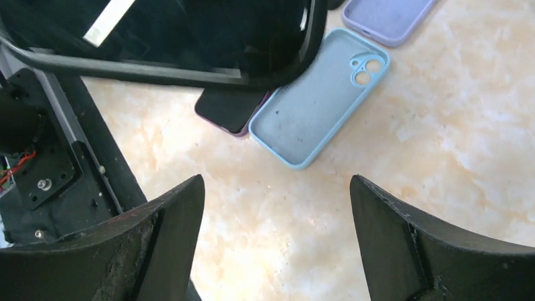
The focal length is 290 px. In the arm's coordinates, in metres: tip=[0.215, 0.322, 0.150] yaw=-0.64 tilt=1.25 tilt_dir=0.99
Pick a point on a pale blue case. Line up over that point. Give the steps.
Pale blue case: pixel (302, 116)
Where the gripper would land: (307, 214)
Error right in the picture ~ -0.001 m
Error up in the picture ~ 0.097 m
Picture right, in the arm's axes = (cos(yaw), sin(yaw)) = (cos(-0.64), sin(-0.64)) = (0.802, -0.597)
Picture up, in the arm's axes = (-sin(yaw), cos(yaw)) = (0.597, 0.802)
Move = error right * picture right + error up * picture up = -0.001 * (0.802, -0.597) + 0.097 * (0.597, 0.802) = (0.057, 0.078) m
Target = tip + move = (0.215, 0.322) + (0.057, 0.078) = (0.272, 0.400) m
Length of the move = sqrt(0.057**2 + 0.078**2) = 0.097 m
Lined up before the move (within 0.02 m)? 0.097 >= 0.02, so no
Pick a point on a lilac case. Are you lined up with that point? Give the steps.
Lilac case: pixel (391, 3)
Where the gripper would land: (307, 214)
Error right in the picture ~ 0.101 m
Error up in the picture ~ 0.218 m
Picture right, in the arm's axes = (cos(yaw), sin(yaw)) = (cos(-0.64), sin(-0.64)) = (0.802, -0.597)
Picture up, in the arm's axes = (-sin(yaw), cos(yaw)) = (0.597, 0.802)
Move = error right * picture right + error up * picture up = 0.101 * (0.802, -0.597) + 0.218 * (0.597, 0.802) = (0.211, 0.115) m
Target = tip + move = (0.215, 0.322) + (0.211, 0.115) = (0.426, 0.437) m
Length of the move = sqrt(0.211**2 + 0.115**2) = 0.240 m
Lined up (within 0.02 m)? 0.240 >= 0.02, so no
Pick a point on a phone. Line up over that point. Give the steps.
Phone: pixel (227, 108)
Where the gripper would land: (307, 214)
Error right in the picture ~ -0.082 m
Error up in the picture ~ 0.111 m
Picture right, in the arm's axes = (cos(yaw), sin(yaw)) = (cos(-0.64), sin(-0.64)) = (0.802, -0.597)
Picture up, in the arm's axes = (-sin(yaw), cos(yaw)) = (0.597, 0.802)
Move = error right * picture right + error up * picture up = -0.082 * (0.802, -0.597) + 0.111 * (0.597, 0.802) = (0.001, 0.138) m
Target = tip + move = (0.215, 0.322) + (0.001, 0.138) = (0.216, 0.460) m
Length of the move = sqrt(0.001**2 + 0.138**2) = 0.138 m
Lined up before the move (within 0.02 m)? 0.138 >= 0.02, so no
